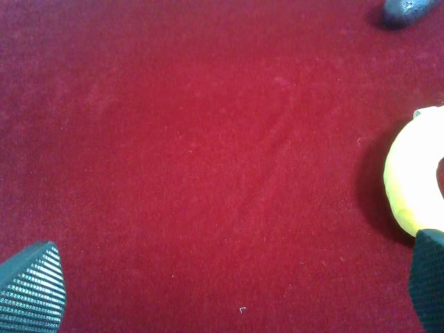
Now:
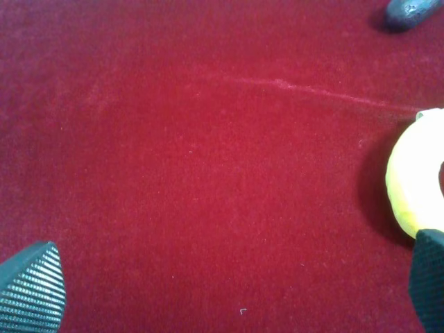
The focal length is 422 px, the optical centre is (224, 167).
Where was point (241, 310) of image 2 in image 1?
[241, 309]
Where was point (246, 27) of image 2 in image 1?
[245, 26]
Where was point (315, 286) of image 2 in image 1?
[314, 284]
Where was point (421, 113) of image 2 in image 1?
[418, 111]
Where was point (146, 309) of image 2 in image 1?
[146, 308]
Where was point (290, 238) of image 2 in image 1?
[289, 236]
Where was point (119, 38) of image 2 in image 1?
[118, 38]
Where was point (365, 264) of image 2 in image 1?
[364, 262]
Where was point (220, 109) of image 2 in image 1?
[219, 108]
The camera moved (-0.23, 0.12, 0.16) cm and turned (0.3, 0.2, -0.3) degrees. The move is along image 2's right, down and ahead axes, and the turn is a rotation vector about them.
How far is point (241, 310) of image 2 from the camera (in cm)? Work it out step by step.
Match in image 1: (241, 309)
Lens distortion: small
With the camera's turn undone = (241, 309) rotated by (-0.3, -0.2, 0.3) degrees = (239, 312)
Parallax in x = 239 - 241 = -2 px, too small to triangulate
Depth: about 34.5 cm
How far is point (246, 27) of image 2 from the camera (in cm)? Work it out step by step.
Match in image 1: (245, 26)
Lens distortion: small
With the camera's turn undone = (245, 26) rotated by (-0.3, -0.2, 0.3) degrees = (244, 29)
Parallax in x = 244 - 246 = -2 px, too small to triangulate
Depth: about 54.2 cm
